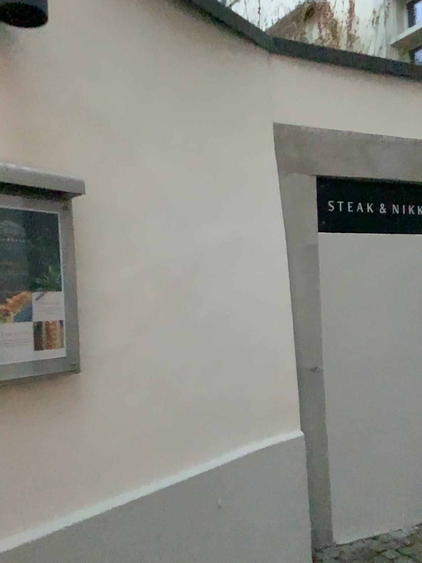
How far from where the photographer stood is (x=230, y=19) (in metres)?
2.51

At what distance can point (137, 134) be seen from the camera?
2.03 metres

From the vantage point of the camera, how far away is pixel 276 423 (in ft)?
8.17

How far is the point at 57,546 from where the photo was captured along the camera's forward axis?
5.23 ft

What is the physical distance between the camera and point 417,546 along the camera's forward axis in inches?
107

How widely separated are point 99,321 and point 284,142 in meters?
1.42

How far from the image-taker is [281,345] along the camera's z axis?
2.57 meters

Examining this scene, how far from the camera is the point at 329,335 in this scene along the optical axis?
282cm

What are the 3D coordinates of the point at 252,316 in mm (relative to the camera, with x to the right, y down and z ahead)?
(179, 151, 2450)

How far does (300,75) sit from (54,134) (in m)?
1.55

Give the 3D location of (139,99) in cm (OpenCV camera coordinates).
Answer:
(-26, -66, 206)

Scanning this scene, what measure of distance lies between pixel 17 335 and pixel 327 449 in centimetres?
181

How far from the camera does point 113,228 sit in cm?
190

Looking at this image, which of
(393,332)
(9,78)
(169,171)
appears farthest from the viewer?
(393,332)

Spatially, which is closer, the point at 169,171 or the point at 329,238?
the point at 169,171

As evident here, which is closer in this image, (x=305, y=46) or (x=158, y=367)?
(x=158, y=367)

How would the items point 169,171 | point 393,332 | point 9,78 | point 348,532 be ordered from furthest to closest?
point 393,332
point 348,532
point 169,171
point 9,78

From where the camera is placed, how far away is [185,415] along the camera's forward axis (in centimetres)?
208

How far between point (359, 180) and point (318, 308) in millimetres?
743

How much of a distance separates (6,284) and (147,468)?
0.82 m

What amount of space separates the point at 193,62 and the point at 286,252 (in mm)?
943

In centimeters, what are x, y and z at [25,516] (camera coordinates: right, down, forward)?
(-51, 64, 156)

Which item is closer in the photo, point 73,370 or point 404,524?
point 73,370
